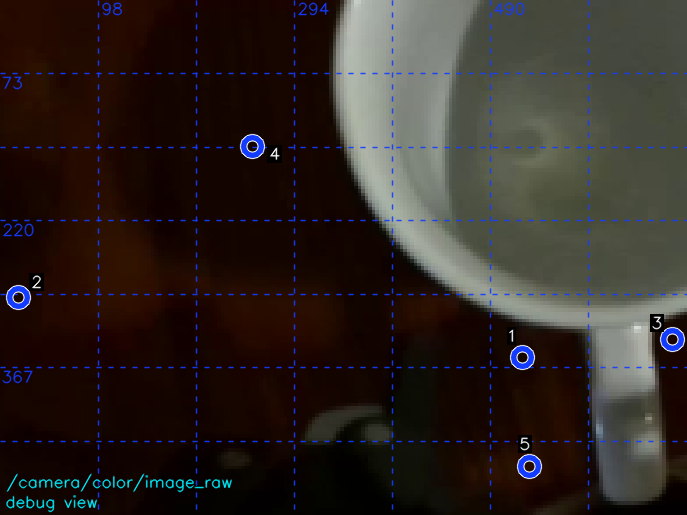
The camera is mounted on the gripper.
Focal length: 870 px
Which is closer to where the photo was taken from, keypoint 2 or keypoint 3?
keypoint 3
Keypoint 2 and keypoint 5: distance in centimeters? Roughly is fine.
about 17 cm
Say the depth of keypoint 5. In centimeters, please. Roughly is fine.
about 24 cm
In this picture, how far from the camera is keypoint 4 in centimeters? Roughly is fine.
about 27 cm
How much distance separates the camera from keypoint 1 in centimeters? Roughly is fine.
about 24 cm
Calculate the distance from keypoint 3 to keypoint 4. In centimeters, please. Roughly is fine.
about 14 cm
